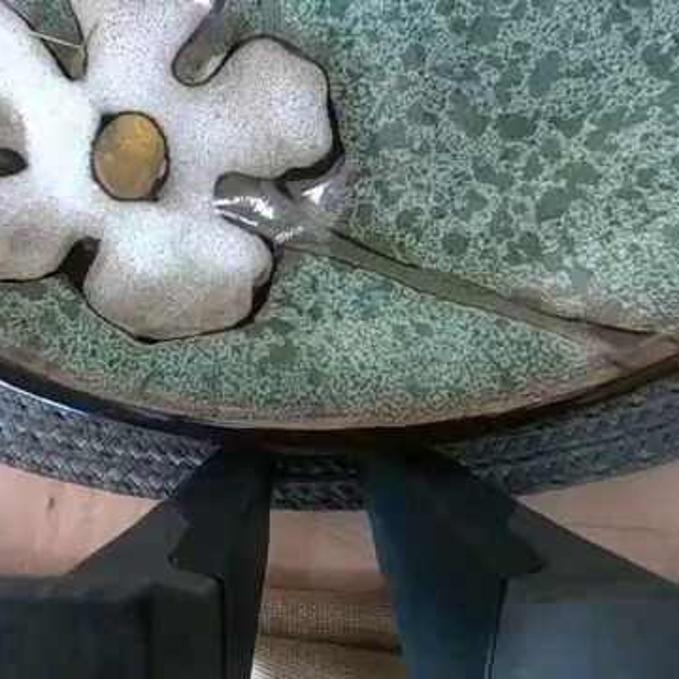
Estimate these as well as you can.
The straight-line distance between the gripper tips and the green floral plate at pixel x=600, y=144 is 2.6in.
